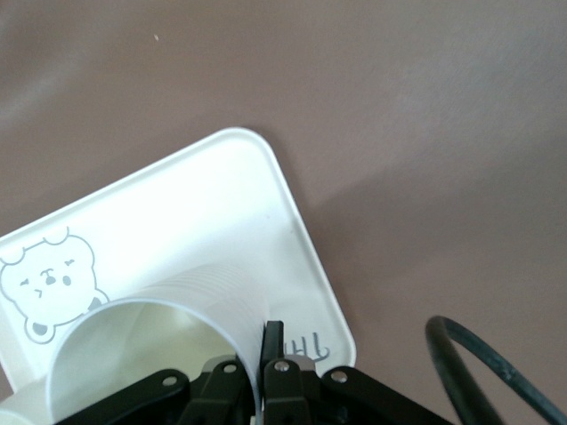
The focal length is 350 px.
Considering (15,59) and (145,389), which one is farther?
(15,59)

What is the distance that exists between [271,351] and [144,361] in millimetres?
69

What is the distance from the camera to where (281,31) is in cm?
26.2

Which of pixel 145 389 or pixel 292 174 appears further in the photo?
pixel 292 174

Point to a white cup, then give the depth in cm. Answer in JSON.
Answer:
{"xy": [159, 342], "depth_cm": 17.2}

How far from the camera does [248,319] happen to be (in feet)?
0.48

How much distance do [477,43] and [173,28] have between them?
230mm

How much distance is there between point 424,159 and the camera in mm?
255

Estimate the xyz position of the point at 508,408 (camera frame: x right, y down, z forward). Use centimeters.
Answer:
(17.3, 15.1, 26.0)

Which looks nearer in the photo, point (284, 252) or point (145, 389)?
point (145, 389)

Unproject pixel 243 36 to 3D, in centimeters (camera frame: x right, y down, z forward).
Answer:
(-3.1, -13.7, 26.6)

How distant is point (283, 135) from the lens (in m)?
0.27

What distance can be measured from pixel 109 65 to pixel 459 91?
0.28 meters

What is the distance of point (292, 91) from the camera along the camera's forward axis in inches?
10.41

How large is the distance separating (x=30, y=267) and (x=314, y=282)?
0.26 m

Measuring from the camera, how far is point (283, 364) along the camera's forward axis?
118 mm

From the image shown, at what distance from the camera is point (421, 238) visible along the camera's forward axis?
0.26 metres

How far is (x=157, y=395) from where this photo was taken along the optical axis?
10.2cm
